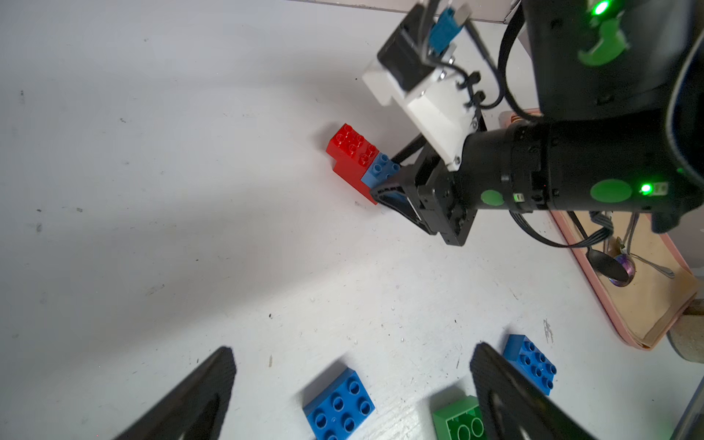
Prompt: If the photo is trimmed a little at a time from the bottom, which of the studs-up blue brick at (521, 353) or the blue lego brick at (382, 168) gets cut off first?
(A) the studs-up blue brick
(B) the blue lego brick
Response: A

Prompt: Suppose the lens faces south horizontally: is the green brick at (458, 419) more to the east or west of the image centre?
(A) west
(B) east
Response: A

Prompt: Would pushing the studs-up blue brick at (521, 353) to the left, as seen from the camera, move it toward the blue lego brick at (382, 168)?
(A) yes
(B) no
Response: A

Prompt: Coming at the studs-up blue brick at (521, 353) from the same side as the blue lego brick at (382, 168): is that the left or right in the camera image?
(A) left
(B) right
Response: A

